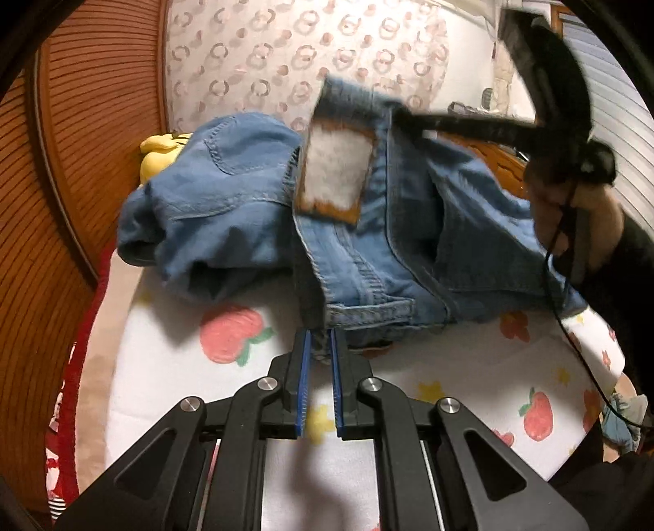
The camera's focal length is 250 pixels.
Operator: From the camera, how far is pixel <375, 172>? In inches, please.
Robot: 5.5 in.
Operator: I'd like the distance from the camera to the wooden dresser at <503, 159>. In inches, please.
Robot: 47.6 in.
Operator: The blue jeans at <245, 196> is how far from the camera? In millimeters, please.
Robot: 165 mm.
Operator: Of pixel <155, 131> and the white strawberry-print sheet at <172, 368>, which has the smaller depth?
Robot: The white strawberry-print sheet at <172, 368>.
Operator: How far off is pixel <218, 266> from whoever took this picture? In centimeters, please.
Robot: 15.2 cm.
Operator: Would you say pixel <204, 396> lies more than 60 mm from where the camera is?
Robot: Yes.
